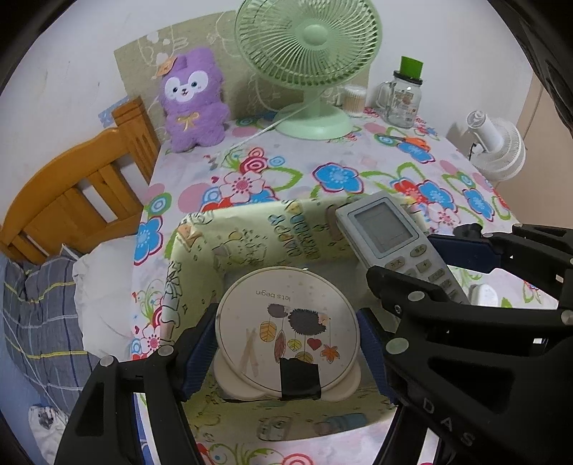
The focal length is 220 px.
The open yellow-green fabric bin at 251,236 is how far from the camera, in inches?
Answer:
~7.1in.
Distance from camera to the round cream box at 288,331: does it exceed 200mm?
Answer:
No.
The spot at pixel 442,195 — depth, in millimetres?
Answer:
~300mm.
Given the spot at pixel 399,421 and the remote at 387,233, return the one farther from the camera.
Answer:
The remote at 387,233.
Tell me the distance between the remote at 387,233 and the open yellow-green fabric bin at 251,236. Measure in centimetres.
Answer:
~10.5cm.
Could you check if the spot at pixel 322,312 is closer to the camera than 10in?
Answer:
Yes.
